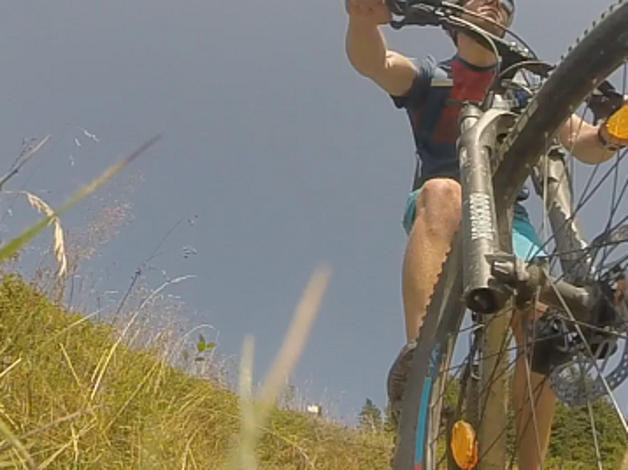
Quick one: depth of the suspension fork at (x=483, y=204)? Measure in m. -> 1.57 m
